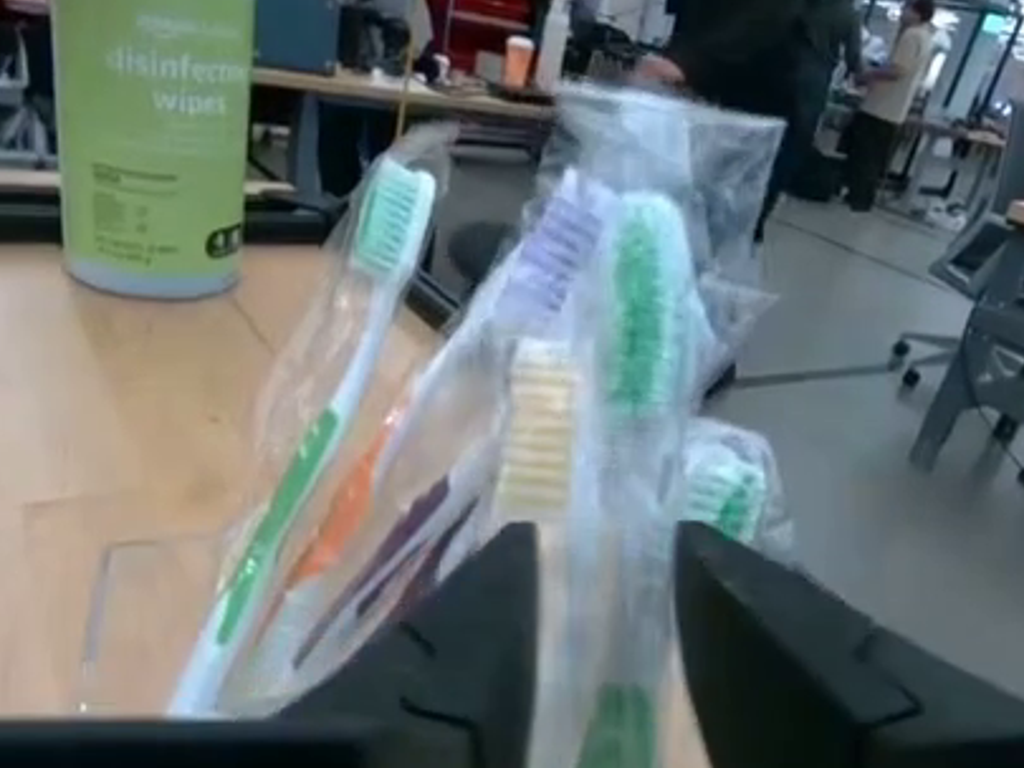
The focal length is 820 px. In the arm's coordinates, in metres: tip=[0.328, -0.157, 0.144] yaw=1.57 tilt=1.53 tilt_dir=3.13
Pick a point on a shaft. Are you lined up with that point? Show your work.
Shaft: at (597, 698)
Where the gripper would land if lowered vertically: (603, 553)
Gap right in the picture: about 0.002 m
Gap up in the picture: about -0.009 m
Picture right, in the arm's axes = (cos(yaw), sin(yaw)) = (cos(1.57), sin(1.57)) = (0.001, 1.000)
Picture up, in the arm's axes = (-sin(yaw), cos(yaw)) = (-1.000, 0.001)
Move = gap right * picture right + gap up * picture up = 0.002 * (0.001, 1.000) + (-0.009) * (-1.000, 0.001) = (0.009, 0.002) m
Target = tip + move = (0.328, -0.157) + (0.009, 0.002) = (0.337, -0.155) m
Length of the move = sqrt(0.009^2 + 0.002^2) = 0.009 m
Lined up (within 0.02 m)? 0.009 < 0.02, so yes
